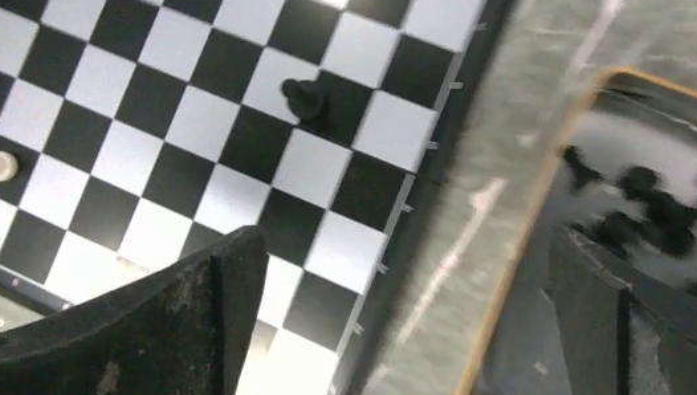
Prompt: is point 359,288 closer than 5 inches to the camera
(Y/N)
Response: N

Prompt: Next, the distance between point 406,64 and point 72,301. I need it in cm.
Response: 21.3

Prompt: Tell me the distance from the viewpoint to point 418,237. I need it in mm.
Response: 282

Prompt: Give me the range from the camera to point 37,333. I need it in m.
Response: 0.087

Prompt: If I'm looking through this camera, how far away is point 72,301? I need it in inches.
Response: 12.8

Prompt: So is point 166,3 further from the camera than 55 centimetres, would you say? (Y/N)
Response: N

